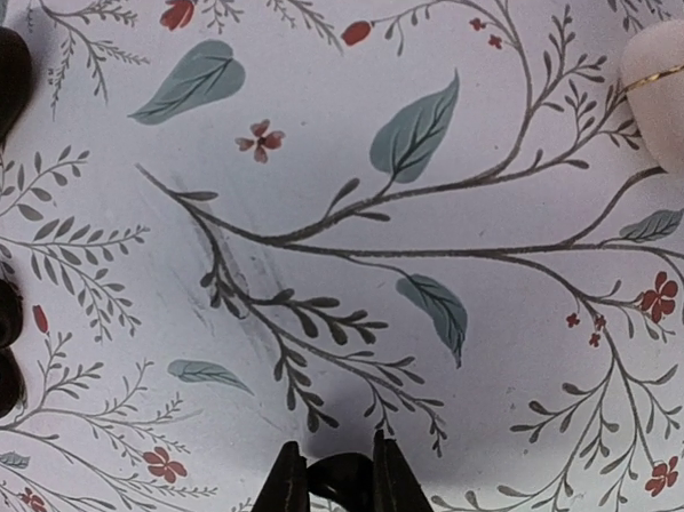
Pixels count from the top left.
i need the depth for the point at x=344, y=436 Answer: Roughly 3.9 inches from the viewpoint.
Depth estimate for the point at x=635, y=252, please. Answer: Roughly 3.6 inches.
Compute the depth of the point at x=503, y=190 in camera coordinates. Answer: The depth is 3.6 inches.
please estimate depth for the point at x=207, y=300 Answer: Roughly 3.8 inches.
So how far away from us is the point at x=213, y=166 in this picture? Answer: Roughly 3.7 inches from the viewpoint.
what's the real distance the point at x=213, y=166 to the point at x=403, y=257 Answer: My estimate is 2.1 inches.
